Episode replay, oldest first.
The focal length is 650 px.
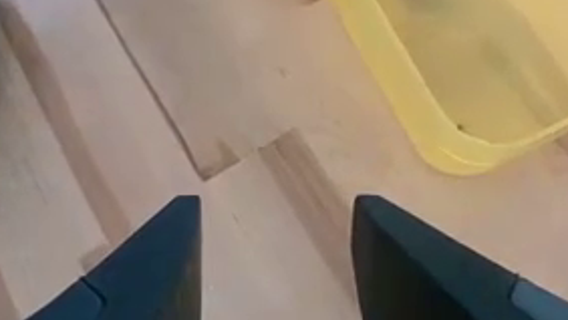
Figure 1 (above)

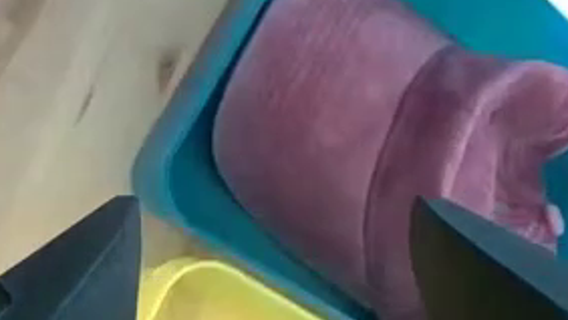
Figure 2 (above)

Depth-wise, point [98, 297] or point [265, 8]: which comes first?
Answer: point [98, 297]
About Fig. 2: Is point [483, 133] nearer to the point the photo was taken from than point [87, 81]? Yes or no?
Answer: no
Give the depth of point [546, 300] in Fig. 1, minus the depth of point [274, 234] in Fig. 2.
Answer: -24.4 cm
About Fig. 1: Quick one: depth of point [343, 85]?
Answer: 27.2 cm
